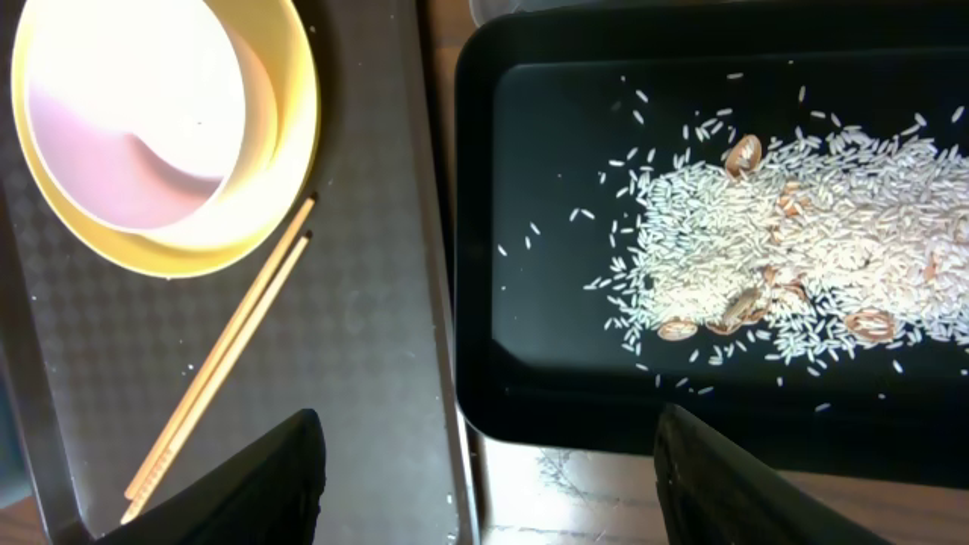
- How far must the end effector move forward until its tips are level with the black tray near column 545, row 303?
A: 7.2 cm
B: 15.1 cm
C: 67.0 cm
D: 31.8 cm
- B: 15.1 cm
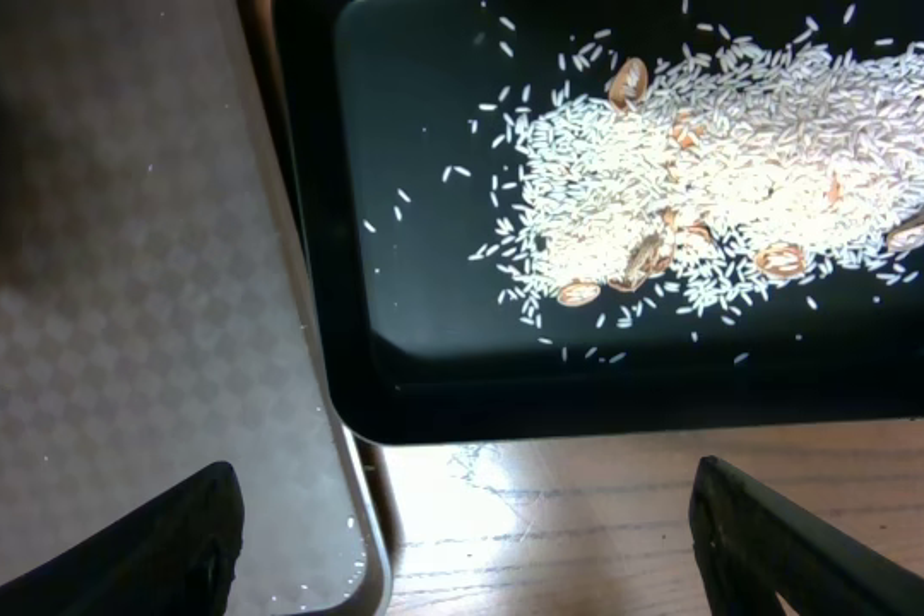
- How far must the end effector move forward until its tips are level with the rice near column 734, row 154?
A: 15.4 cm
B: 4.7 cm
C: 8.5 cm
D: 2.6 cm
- A: 15.4 cm
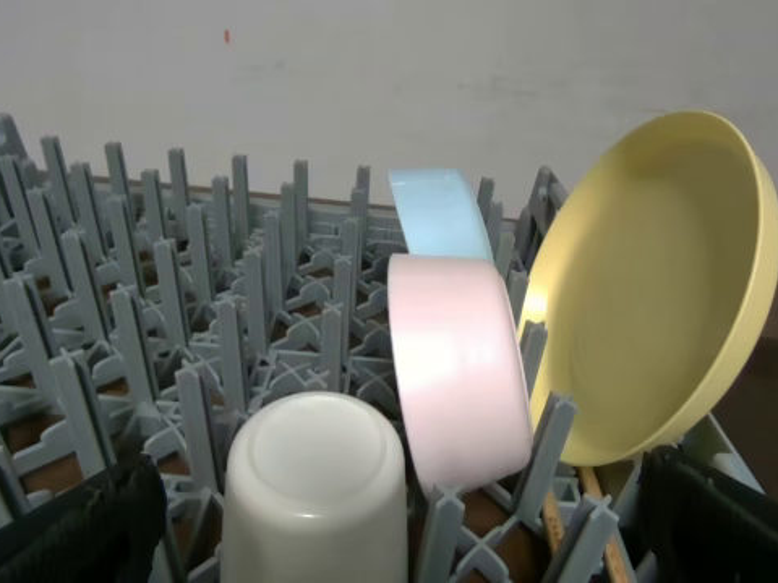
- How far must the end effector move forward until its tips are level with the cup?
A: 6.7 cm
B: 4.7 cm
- B: 4.7 cm
